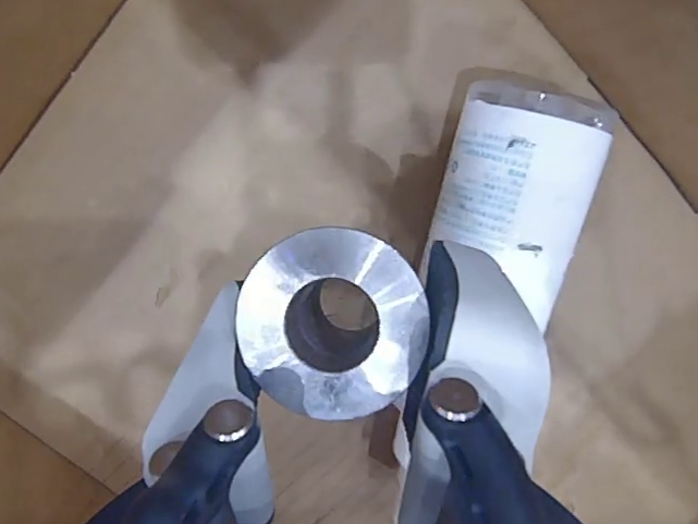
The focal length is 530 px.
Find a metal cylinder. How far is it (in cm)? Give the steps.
Position in the image: (331, 360)
Edge pixels: (236, 323), (428, 323)
Size in the image = 428 - 236 = 192 px
True size ≈ 3.6 cm
Distance from the camera = focal length × true size / size in the image = 530 × 3.6 / 192 = 9.9 cm
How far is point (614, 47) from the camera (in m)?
0.128
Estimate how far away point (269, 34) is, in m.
0.156
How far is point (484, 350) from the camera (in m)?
0.094
